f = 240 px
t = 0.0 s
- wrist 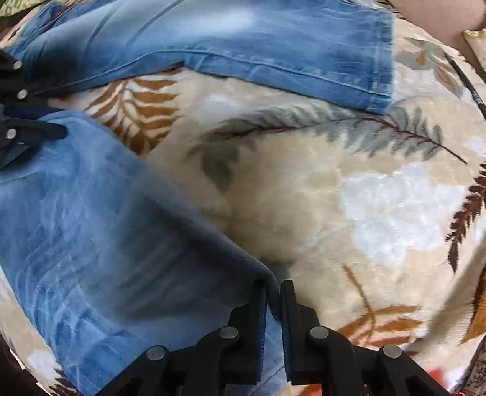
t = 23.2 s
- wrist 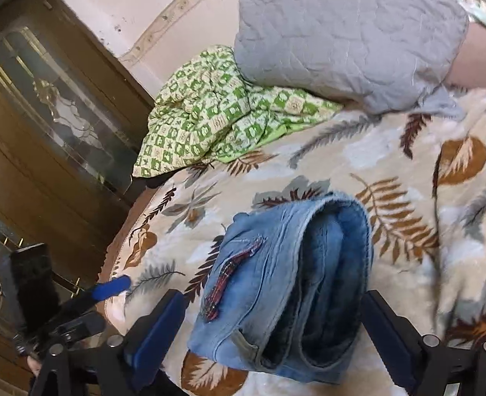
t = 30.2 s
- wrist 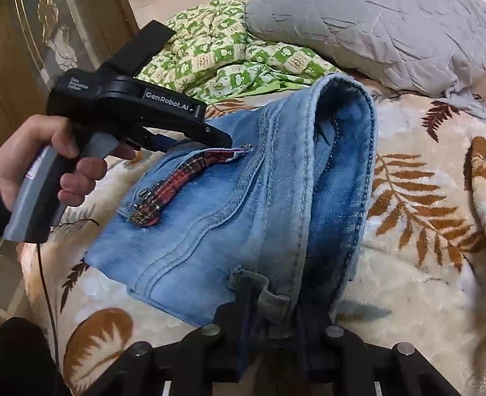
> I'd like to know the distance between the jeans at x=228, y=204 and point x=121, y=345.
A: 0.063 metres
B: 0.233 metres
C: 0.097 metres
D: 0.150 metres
D
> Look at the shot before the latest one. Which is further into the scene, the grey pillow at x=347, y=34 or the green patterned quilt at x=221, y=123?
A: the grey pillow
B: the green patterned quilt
B
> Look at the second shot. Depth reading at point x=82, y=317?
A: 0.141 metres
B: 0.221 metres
A
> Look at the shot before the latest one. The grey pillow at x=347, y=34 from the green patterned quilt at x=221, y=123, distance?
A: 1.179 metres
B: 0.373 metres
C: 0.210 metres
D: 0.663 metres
B
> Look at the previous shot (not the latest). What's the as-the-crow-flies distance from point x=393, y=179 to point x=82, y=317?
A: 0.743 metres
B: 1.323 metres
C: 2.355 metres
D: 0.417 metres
D
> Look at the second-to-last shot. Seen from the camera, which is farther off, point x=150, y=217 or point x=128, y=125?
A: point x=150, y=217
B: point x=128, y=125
B
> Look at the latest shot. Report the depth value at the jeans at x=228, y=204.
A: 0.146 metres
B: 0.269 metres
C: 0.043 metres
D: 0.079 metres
A
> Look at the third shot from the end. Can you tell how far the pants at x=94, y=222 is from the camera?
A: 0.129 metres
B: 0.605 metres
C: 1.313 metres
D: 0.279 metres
A
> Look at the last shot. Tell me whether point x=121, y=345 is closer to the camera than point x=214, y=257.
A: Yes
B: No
B
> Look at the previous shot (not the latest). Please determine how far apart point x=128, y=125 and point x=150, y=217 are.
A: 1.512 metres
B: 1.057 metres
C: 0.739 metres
C
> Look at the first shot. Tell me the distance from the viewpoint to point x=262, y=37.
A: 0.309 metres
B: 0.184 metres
B
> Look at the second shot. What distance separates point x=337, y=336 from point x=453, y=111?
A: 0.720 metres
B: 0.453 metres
B
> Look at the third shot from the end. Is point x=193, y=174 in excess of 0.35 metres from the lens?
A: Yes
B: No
B
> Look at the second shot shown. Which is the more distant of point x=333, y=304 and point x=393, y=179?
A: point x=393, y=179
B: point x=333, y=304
A
